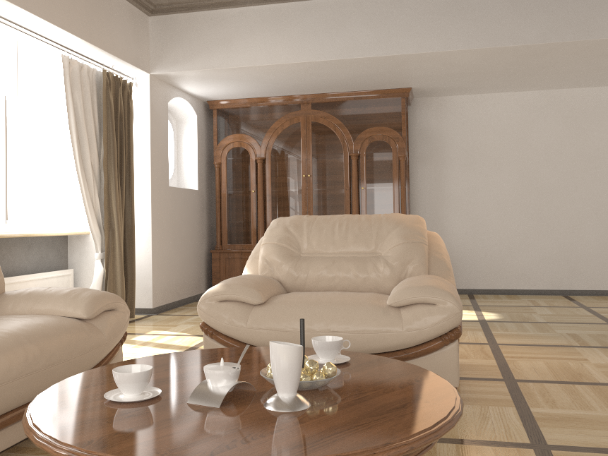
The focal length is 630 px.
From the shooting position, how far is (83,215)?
19.6 feet

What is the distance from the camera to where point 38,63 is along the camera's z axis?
5.43 m

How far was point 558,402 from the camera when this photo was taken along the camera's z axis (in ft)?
9.72

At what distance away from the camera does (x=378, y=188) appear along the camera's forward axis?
693 centimetres

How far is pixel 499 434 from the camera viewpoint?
2.52m

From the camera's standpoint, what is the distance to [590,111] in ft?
22.9

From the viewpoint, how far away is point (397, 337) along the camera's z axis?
9.61ft

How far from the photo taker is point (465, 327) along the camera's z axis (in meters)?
5.01

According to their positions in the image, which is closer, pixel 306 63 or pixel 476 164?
pixel 306 63

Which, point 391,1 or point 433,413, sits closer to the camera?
point 433,413

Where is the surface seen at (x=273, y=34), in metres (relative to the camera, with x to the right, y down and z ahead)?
(-0.28, -1.77, 5.66)

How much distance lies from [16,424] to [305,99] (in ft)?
17.6

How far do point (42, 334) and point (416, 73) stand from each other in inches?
186

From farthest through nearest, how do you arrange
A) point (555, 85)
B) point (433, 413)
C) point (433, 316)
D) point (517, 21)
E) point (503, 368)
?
1. point (555, 85)
2. point (517, 21)
3. point (503, 368)
4. point (433, 316)
5. point (433, 413)

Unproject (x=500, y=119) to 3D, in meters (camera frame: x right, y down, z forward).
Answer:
(2.24, -1.24, 7.19)

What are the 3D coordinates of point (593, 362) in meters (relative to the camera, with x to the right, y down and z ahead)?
(1.70, 0.79, 3.76)

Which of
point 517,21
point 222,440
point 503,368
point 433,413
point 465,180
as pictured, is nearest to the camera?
point 222,440

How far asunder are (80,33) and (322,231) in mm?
2610

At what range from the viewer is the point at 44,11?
169 inches

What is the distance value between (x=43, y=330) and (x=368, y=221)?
1942mm

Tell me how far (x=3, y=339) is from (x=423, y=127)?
5950 millimetres

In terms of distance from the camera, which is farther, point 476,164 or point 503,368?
point 476,164

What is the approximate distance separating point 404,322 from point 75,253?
4172 mm
